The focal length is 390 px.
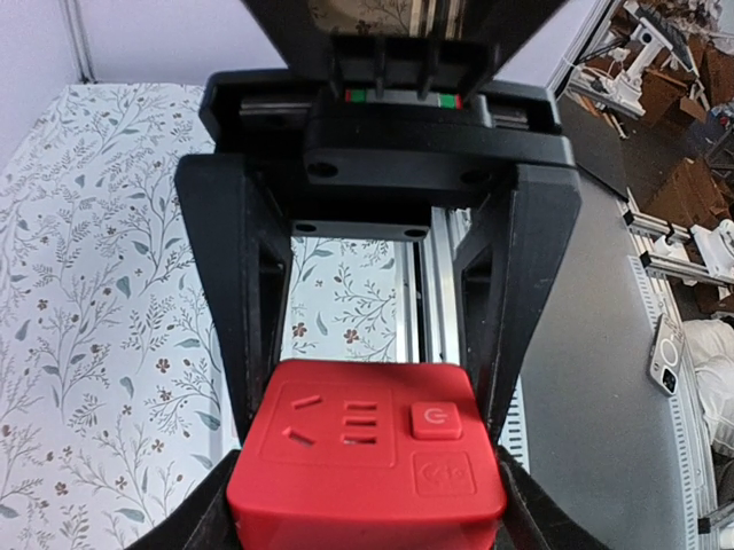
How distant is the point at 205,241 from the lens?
88mm

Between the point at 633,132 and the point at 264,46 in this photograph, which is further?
the point at 633,132

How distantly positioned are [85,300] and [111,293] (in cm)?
3.9

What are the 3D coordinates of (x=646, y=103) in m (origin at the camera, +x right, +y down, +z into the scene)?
(2.580, -1.512, 2.710)

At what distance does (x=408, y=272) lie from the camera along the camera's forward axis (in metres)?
0.539

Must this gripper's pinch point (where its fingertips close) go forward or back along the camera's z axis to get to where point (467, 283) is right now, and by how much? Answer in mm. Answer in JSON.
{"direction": "forward", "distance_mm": 39}

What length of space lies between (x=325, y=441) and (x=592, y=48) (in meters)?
0.880

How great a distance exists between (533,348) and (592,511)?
0.253m

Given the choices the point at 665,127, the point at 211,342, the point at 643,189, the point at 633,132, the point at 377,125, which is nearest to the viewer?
the point at 377,125

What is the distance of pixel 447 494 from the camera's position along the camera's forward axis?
0.231 ft

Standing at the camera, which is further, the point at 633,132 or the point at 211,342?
the point at 633,132

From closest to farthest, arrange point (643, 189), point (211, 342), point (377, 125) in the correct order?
1. point (377, 125)
2. point (211, 342)
3. point (643, 189)

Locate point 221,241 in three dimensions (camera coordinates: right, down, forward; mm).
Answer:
(-33, -7, 88)

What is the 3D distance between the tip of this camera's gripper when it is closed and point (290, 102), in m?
0.098

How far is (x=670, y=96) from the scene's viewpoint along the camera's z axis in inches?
102.58

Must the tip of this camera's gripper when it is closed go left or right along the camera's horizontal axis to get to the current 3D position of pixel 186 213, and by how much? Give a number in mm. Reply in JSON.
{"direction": "left", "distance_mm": 43}

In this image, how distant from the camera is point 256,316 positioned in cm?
9.7

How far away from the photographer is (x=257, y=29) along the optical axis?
0.639 m

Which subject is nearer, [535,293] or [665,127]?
[535,293]

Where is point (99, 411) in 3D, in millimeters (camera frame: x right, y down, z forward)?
(-298, 161, 352)

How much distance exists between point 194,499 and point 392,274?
0.470 meters

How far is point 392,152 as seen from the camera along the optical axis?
87 millimetres

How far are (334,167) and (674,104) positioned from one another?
421.9 centimetres

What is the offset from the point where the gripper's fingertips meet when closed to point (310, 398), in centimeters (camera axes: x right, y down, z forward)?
(-1.4, -1.9, 0.6)

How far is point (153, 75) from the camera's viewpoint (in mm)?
703

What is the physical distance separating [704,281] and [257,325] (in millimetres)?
1049

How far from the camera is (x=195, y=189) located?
8.6cm
